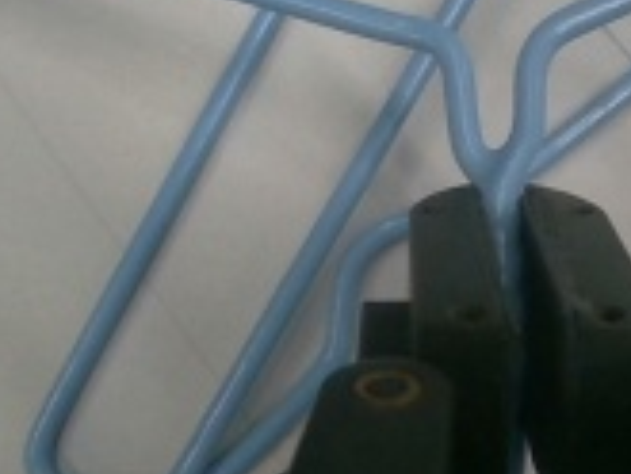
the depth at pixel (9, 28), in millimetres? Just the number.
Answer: 161
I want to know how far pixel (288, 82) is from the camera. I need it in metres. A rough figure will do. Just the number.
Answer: 0.15
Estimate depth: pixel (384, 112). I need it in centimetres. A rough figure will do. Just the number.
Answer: 15
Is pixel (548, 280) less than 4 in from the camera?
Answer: yep
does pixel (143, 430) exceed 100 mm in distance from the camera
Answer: yep
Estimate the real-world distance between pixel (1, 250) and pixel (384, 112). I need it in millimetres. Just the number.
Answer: 73
